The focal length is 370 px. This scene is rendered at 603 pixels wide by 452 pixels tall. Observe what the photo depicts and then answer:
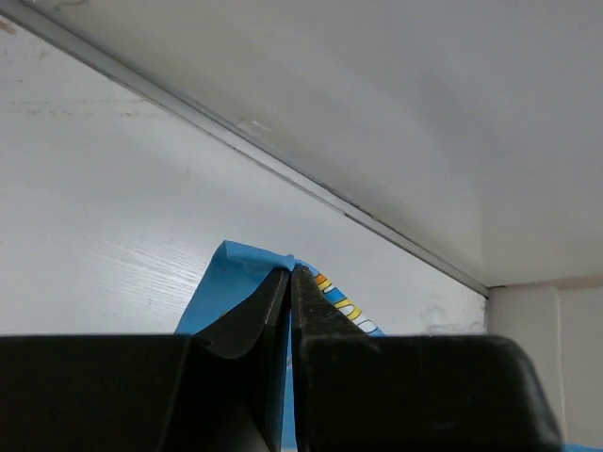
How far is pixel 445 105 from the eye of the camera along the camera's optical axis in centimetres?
44.1

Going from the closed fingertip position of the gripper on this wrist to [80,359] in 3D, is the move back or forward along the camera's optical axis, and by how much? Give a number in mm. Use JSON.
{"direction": "back", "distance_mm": 117}

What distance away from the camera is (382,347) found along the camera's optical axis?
0.03 metres

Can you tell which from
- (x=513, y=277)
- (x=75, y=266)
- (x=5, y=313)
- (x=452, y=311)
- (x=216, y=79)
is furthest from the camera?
(x=513, y=277)

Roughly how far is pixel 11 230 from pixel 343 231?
0.47 m

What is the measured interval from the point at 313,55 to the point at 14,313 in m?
0.40

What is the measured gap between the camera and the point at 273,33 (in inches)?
15.45

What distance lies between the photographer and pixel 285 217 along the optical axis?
0.58 meters

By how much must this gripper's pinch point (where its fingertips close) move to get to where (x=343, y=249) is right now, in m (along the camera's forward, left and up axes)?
(0.500, -0.075, -0.015)

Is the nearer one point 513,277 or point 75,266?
point 75,266

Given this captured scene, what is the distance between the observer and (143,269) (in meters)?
0.43

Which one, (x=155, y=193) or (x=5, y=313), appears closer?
(x=5, y=313)

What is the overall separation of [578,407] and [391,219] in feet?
1.85

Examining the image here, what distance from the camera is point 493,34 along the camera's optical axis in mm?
348

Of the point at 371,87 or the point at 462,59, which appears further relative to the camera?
the point at 371,87

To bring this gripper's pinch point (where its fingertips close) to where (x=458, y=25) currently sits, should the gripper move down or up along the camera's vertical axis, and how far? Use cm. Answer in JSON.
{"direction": "up", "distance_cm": 21.1}

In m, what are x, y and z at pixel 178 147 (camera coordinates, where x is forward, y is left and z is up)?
(0.489, 0.167, 0.112)

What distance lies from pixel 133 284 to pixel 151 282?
20 mm

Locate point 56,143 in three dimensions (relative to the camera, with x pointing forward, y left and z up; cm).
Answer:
(39.9, 27.2, 9.6)

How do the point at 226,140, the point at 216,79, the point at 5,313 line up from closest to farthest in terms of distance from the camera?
the point at 5,313 → the point at 216,79 → the point at 226,140

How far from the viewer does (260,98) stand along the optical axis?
48.7cm

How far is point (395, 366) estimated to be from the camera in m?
0.03

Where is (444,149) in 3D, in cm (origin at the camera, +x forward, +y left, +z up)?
(51.2, -19.5, 11.4)

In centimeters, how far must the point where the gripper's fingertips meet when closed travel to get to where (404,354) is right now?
11.8

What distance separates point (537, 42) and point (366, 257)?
420mm

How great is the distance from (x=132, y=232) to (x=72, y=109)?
154 mm

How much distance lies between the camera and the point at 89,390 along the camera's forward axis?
0.03m
